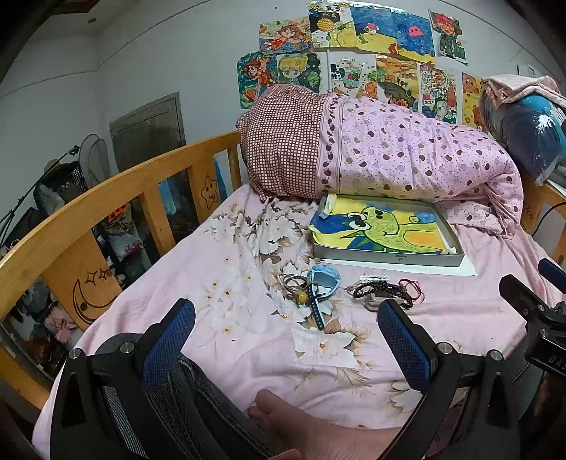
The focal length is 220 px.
Which has the larger depth value, the surface at [198, 116] or the surface at [434, 108]? Use a full sentence.

Out of the surface at [198, 116] and the surface at [434, 108], the one further from the camera is the surface at [198, 116].

what depth is the surface at [308, 311] at
Use a full sentence.

The distance from the camera to the surface at [308, 311] is 0.323 m.

nearer the camera? the surface at [205, 174] or the surface at [140, 142]
Use a full sentence.

Comparing the surface at [205, 174] and the surface at [140, 142], the smaller distance from the camera belongs to the surface at [205, 174].

How far away from the viewer does the surface at [202, 197] sit? Use a full sentence.

In this image, the depth of the surface at [202, 197] is roughly 0.570 m.

What's the range from the camera to the surface at [239, 406]? Use a full sentence.

Along the camera's viewing axis, the surface at [239, 406] is 0.196 m out.

Can you estimate how far the surface at [140, 142] is from the surface at [434, 108]? Use a full sentence.

The 3D distance between the surface at [434, 108] and the surface at [140, 142] comes to 2.084 m.

How long would a straight line from the surface at [198, 116] to the surface at [205, 174] be? Use a full sentence.

Taking depth into account, the surface at [198, 116] and the surface at [205, 174] are 0.936 m apart.

Estimate, in the real 3D scene, the distance from the surface at [239, 406] to the surface at [308, 311]. Use a full sentence.

distance from the surface at [239, 406] to the surface at [308, 311] is roughly 0.177 m

